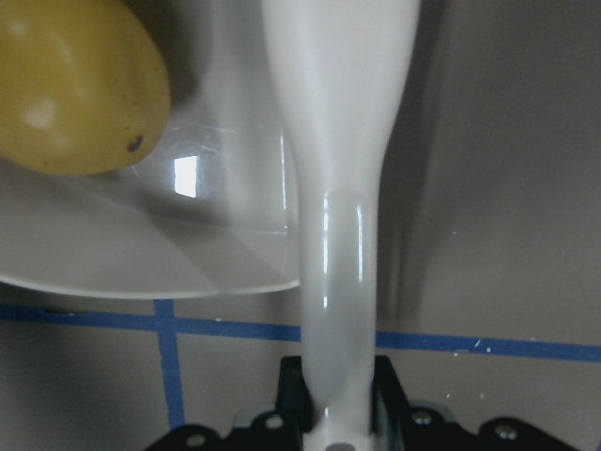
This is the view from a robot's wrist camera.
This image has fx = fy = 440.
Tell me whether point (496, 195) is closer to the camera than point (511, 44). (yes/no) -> no
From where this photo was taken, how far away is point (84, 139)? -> Looks like 129 mm.
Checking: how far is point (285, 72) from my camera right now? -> Roughly 122 mm from the viewpoint.
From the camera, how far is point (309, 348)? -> I'd estimate 137 mm.
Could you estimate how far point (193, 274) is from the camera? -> Point (193, 274) sits about 182 mm away.
